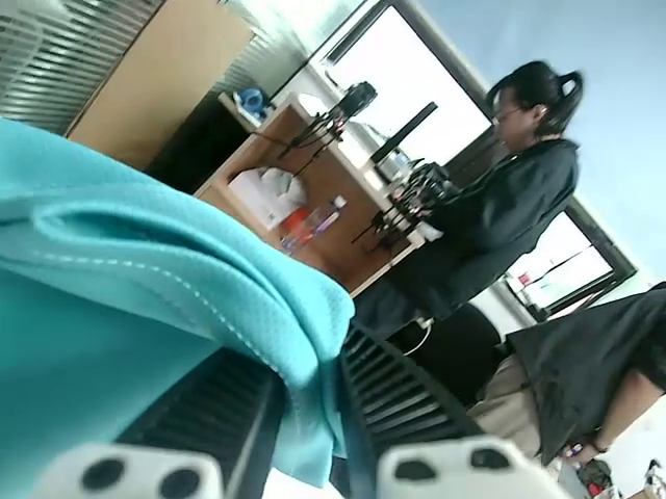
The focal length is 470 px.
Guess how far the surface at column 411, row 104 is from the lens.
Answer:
About 88.2in
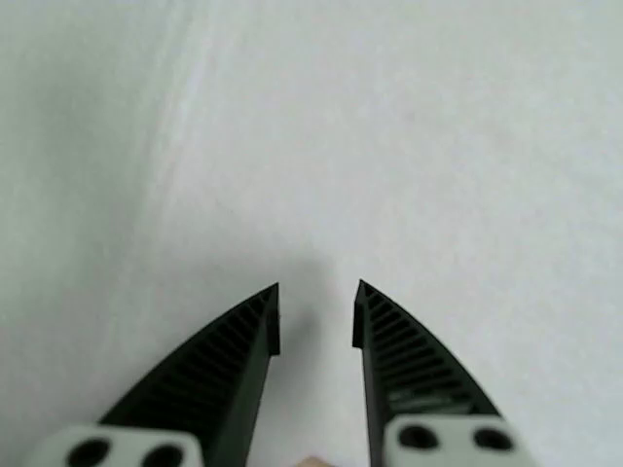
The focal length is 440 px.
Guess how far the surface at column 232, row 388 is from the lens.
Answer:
About 3.4in
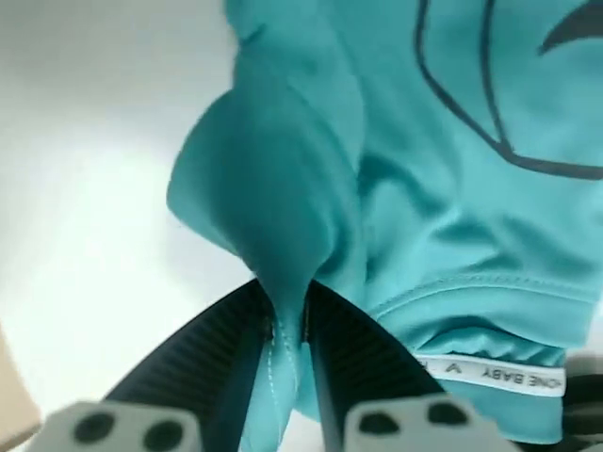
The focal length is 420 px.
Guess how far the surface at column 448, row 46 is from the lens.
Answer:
About 4.9in
